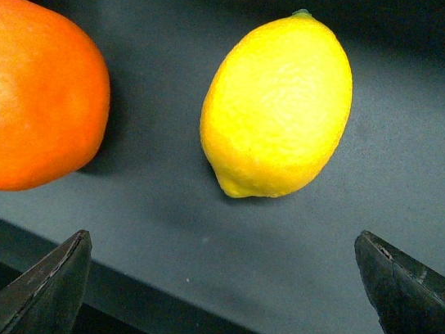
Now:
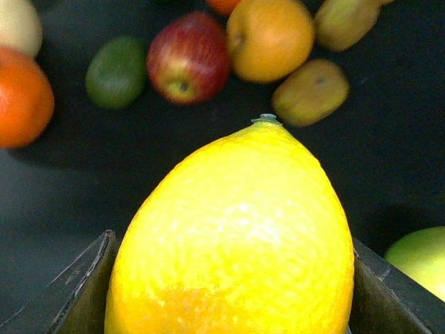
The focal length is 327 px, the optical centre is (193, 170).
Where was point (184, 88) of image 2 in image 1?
out of view
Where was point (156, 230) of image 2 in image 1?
moved
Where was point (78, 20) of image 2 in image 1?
out of view
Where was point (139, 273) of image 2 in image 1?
moved
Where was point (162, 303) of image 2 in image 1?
moved
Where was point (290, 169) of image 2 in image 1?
moved
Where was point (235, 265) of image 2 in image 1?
moved
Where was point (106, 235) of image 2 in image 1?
on the gripper
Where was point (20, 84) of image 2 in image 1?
out of view
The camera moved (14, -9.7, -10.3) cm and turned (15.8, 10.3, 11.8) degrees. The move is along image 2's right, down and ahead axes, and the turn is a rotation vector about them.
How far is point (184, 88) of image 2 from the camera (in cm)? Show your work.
In image 1: out of view, so can't triangulate
Depth ≈ 31.6 cm
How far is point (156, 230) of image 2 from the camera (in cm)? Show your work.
In image 1: it moved, so can't triangulate
Depth ≈ 7.5 cm
